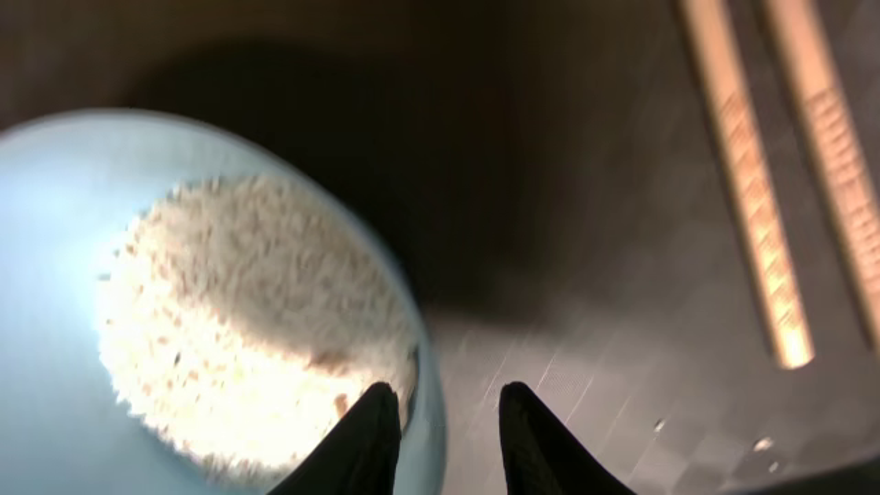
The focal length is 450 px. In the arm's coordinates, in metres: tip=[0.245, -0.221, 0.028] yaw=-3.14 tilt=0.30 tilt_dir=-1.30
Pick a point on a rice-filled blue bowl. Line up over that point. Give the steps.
Rice-filled blue bowl: at (65, 446)
Going straight down, the gripper lands at: (450, 345)
Error right in the picture ≈ -0.102 m
Error up in the picture ≈ -0.025 m
Picture right, in the arm's axes = (cos(yaw), sin(yaw)) = (cos(-3.14), sin(-3.14)) = (-1.000, -0.002)
Picture up, in the arm's axes = (-sin(yaw), cos(yaw)) = (0.002, -1.000)
Move = error right × picture right + error up × picture up = -0.102 × (-1.000, -0.002) + (-0.025) × (0.002, -1.000) = (0.102, 0.025) m
New position = tip + move = (0.245, -0.221) + (0.102, 0.025) = (0.347, -0.196) m
Distance to move = √(0.102² + 0.025²) = 0.105 m
Lined up to begin with (within 0.02 m)? 0.105 ≥ 0.02, so no
